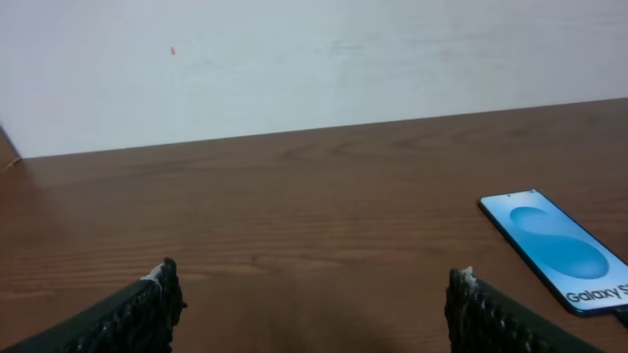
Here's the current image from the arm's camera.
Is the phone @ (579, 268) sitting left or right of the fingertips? Easy: right.
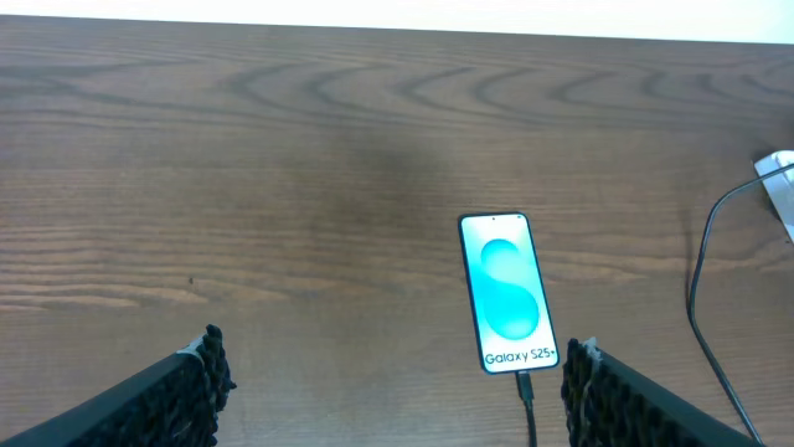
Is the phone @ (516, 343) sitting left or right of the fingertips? Easy: right.
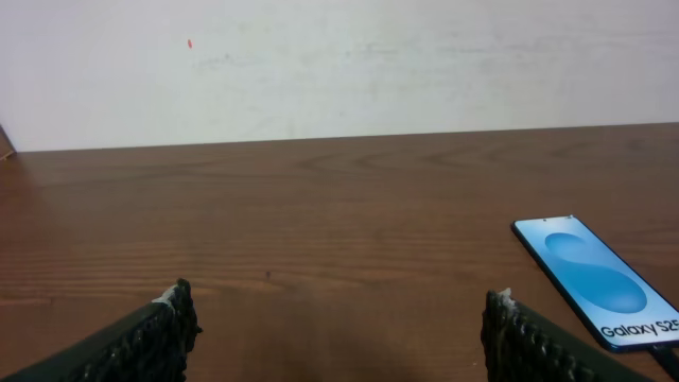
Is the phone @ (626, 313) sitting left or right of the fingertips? Easy: right.
